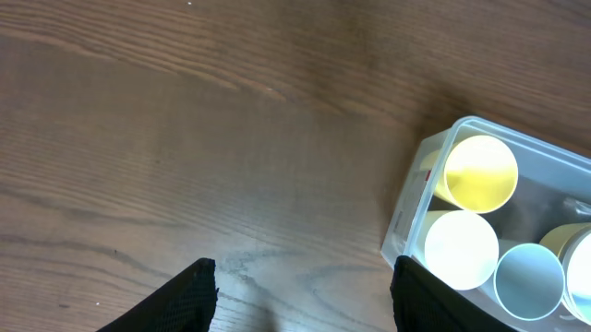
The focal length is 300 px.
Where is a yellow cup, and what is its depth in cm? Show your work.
Location: (476, 183)
Edges: (465, 208), (497, 138)
Apparent size = √((497 - 465)² + (208 - 138)²) = 77 px
Actual size ≈ 7.7 cm
Distance from the camera = focal length × actual size / apparent size = 300 × 7.7 / 77 = 30.0 cm
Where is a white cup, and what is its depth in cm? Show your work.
Location: (456, 253)
Edges: (418, 235), (496, 261)
Apparent size = √((496 - 418)² + (261 - 235)²) = 82 px
Actual size ≈ 8.0 cm
Distance from the camera = focal length × actual size / apparent size = 300 × 8.0 / 82 = 29.3 cm
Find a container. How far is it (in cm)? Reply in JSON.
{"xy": [555, 170], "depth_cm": 33.3}
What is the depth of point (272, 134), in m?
0.379
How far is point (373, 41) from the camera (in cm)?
38.6
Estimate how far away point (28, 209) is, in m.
0.366
